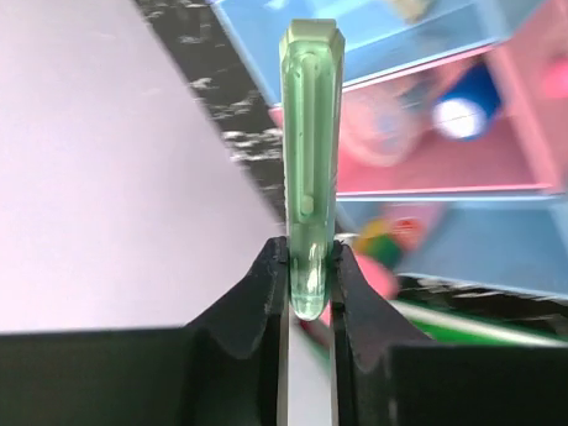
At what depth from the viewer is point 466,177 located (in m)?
0.256

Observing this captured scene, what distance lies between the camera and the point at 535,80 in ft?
0.642

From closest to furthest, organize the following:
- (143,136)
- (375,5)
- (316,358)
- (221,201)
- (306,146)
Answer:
1. (306,146)
2. (375,5)
3. (143,136)
4. (221,201)
5. (316,358)

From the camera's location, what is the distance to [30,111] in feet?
1.463

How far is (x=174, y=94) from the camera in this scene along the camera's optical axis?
0.525m

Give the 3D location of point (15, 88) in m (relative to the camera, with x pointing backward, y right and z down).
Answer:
(-0.439, -0.239, -0.112)

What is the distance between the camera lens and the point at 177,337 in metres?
0.042

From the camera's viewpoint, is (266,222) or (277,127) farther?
(266,222)

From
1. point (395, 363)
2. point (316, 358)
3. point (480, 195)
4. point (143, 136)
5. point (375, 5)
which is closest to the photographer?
point (395, 363)

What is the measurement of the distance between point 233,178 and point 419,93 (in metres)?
0.322

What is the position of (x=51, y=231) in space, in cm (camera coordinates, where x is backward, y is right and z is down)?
(-45.7, -21.2, 1.6)

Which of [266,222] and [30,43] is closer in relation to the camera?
[30,43]

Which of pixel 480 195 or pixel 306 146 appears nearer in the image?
pixel 306 146

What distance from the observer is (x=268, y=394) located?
0.304 feet

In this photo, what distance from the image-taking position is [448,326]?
0.474 m

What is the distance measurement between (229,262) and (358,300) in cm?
47.7

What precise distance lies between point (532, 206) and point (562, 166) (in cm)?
11.2

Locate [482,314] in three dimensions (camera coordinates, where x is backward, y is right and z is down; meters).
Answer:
(-0.441, 0.185, 0.094)

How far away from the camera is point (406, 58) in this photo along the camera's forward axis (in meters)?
0.227

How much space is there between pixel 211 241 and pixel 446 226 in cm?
28.3

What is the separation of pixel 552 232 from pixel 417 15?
0.157 metres

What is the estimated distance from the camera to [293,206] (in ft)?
0.396

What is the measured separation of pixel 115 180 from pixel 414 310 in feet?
1.470
